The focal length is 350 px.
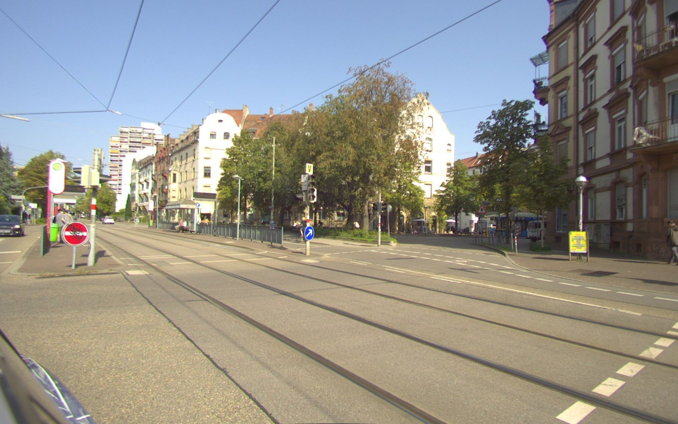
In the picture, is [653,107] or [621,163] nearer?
[653,107]

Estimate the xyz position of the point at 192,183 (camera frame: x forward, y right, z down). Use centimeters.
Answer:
(6562, -2625, -494)

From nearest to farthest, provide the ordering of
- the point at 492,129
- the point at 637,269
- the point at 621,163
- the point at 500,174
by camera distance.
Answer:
the point at 637,269 < the point at 621,163 < the point at 500,174 < the point at 492,129

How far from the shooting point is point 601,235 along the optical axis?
20.0 meters

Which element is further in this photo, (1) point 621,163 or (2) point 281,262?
(1) point 621,163

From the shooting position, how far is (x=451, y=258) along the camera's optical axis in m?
15.1

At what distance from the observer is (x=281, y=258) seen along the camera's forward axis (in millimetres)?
13602

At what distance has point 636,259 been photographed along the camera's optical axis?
48.4 ft

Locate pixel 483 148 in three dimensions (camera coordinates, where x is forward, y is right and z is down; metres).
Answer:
(28.53, 12.12, -4.93)

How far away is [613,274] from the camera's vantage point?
1120cm

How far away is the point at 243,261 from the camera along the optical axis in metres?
12.4

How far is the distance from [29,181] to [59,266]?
75.1 meters

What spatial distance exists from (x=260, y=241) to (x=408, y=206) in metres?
26.6

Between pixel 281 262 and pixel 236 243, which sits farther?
pixel 236 243

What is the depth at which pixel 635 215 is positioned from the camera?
17949mm

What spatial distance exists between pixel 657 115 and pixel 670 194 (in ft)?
10.9

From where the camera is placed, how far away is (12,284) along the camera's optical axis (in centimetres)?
724

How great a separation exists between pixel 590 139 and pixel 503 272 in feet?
57.9

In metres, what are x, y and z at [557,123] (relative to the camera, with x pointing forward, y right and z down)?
(25.91, 16.47, -6.24)

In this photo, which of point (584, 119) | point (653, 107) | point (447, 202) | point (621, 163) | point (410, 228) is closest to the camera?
point (653, 107)

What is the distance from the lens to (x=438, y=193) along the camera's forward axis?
177ft

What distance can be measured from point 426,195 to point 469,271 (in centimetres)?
4422

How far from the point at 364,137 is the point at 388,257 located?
43.4 ft
